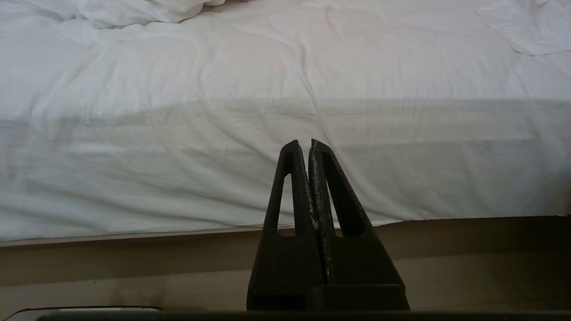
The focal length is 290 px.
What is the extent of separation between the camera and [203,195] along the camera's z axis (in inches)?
17.00

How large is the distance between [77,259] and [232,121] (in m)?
0.713

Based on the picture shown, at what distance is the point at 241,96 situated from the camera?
365 mm

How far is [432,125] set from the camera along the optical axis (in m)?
0.383

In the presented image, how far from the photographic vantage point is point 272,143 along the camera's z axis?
0.385 meters

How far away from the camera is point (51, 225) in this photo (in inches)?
18.34

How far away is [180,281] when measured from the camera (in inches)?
29.33

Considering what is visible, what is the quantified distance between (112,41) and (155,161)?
0.685 ft

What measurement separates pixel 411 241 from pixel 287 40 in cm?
64.1

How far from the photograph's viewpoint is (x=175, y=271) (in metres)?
0.762

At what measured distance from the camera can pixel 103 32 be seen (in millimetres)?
466

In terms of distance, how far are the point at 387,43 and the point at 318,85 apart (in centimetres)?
14.2

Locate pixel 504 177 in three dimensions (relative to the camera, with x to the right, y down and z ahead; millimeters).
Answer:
(328, 24, 430)

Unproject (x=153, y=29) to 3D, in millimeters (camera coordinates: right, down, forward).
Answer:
(-217, -216, 471)

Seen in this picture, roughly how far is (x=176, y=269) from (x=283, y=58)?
632mm

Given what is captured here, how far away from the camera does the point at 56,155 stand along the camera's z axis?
0.389 m

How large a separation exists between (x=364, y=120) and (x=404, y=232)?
0.539 metres

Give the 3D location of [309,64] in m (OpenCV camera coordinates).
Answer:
(0.031, -0.131, 0.390)
